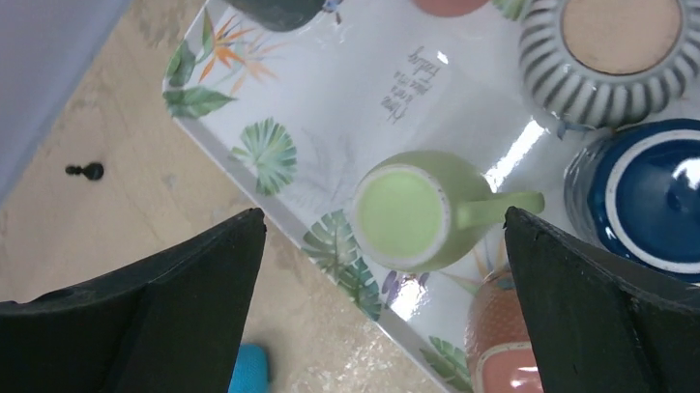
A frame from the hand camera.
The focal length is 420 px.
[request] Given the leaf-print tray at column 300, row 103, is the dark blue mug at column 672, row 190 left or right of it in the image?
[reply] Right
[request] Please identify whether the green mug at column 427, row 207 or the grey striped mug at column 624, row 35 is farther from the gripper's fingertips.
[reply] The grey striped mug
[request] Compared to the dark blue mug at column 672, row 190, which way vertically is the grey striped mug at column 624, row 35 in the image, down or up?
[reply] Up
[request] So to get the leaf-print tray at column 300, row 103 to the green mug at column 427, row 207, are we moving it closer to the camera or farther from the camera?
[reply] Closer
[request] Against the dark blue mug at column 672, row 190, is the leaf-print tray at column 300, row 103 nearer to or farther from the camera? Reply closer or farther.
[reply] Farther
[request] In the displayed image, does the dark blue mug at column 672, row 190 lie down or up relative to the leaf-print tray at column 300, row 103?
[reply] Down
